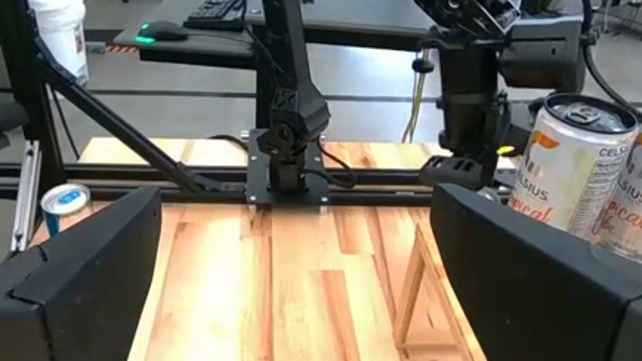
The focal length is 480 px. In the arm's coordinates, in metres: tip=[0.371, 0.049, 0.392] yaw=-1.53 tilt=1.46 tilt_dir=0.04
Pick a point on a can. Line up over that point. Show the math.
Can: pixel (583, 129)
Going straight down, the gripper lands: below the image
Offset right in the image ≈ 0.210 m
Offset up in the image ≈ 0.189 m
Image right, in the arm's axes = (cos(yaw), sin(yaw)) = (cos(-1.53), sin(-1.53)) = (0.041, -0.999)
Image up, in the arm's axes = (-sin(yaw), cos(yaw)) = (0.999, 0.041)
Move = offset right × image right + offset up × image up = 0.210 × (0.041, -0.999) + 0.189 × (0.999, 0.041) = (0.197, -0.202) m
Goal = tip + move = (0.371, 0.049) + (0.197, -0.202) = (0.568, -0.153) m
Length of the move = √(0.197² + (-0.202)²) = 0.282 m
Lined up to begin with (within 0.02 m)? 0.282 ≥ 0.02, so no
